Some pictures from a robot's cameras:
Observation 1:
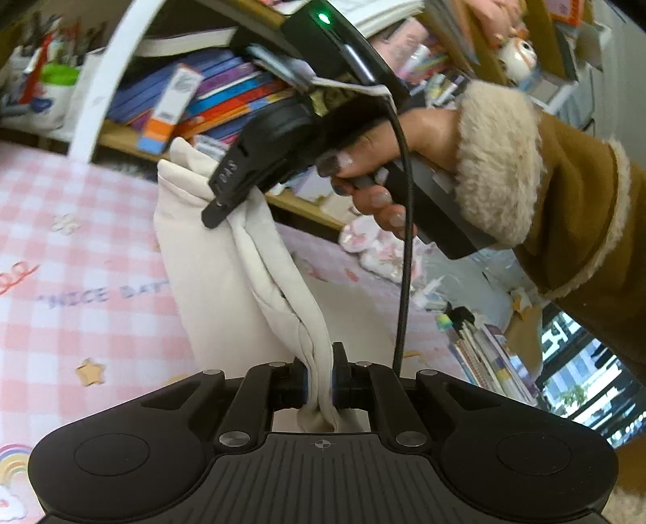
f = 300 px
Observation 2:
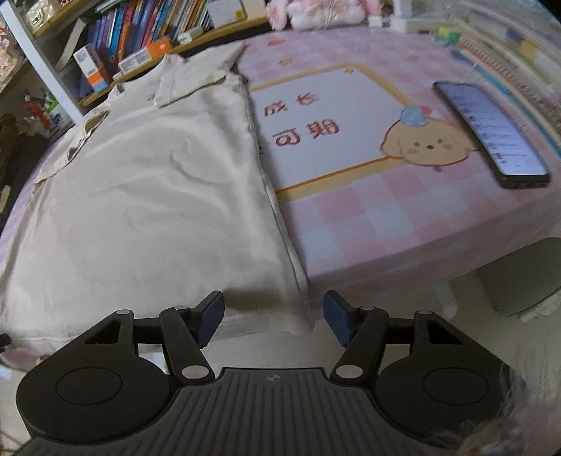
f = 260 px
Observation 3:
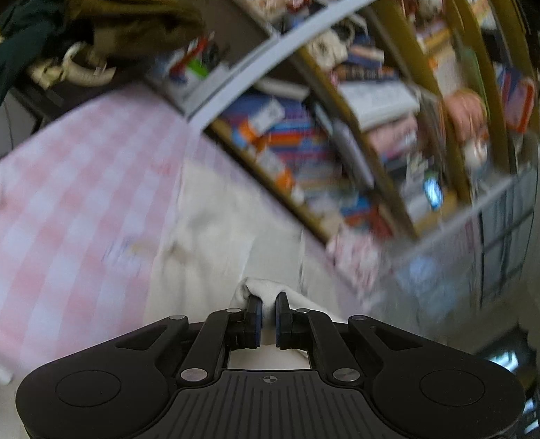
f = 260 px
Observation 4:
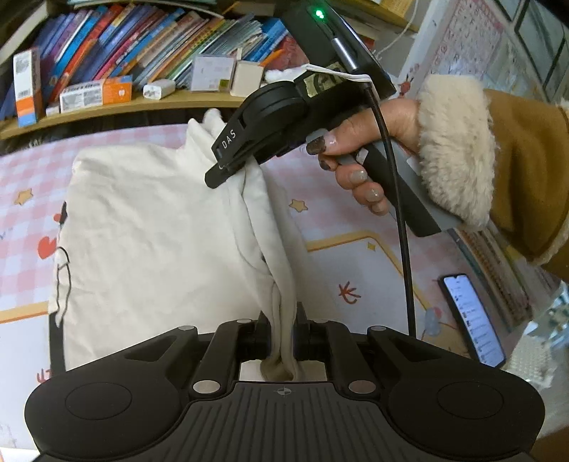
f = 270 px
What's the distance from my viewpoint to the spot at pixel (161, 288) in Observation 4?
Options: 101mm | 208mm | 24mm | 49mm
208mm
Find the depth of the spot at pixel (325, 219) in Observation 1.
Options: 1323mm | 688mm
688mm
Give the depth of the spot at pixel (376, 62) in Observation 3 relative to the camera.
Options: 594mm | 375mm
594mm
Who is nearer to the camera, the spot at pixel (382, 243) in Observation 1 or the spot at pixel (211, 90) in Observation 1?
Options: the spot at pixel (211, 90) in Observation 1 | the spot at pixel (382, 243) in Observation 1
the spot at pixel (211, 90) in Observation 1
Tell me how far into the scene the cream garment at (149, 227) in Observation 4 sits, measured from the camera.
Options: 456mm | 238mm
238mm
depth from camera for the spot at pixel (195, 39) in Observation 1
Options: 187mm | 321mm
321mm
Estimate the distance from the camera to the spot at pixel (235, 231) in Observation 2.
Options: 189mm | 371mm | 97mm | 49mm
189mm
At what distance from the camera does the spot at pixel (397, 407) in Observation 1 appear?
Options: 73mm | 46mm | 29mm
73mm
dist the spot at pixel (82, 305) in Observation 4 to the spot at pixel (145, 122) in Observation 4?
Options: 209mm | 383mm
383mm
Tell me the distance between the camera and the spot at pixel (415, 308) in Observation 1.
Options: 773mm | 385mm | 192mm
773mm
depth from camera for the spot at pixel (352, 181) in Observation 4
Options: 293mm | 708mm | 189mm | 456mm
189mm
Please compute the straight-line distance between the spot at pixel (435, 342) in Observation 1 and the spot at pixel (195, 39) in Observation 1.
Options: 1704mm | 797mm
797mm
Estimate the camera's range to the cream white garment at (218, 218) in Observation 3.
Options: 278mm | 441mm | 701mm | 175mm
441mm
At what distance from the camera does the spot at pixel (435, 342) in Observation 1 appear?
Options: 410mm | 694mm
694mm
